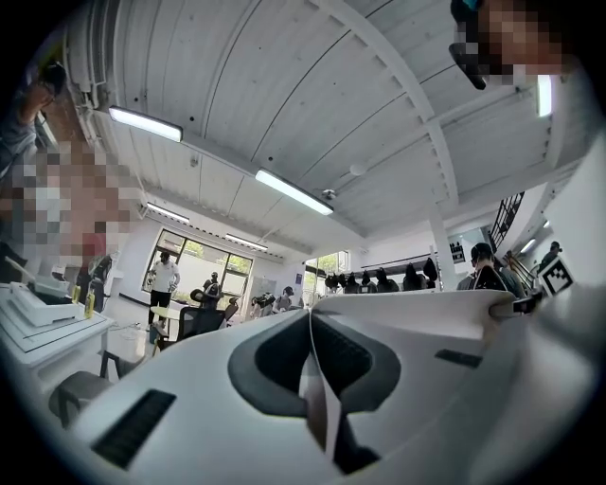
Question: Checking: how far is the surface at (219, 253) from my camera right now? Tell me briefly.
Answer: The surface at (219, 253) lies at roughly 443.0cm from the camera.

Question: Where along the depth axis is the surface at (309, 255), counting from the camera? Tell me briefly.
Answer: The range from the camera to the surface at (309, 255) is 446.1cm.

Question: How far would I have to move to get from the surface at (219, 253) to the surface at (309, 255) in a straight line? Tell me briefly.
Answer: The real-world distance between the surface at (219, 253) and the surface at (309, 255) is approximately 305.2cm.

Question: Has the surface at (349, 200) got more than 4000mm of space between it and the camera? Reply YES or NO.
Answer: NO.

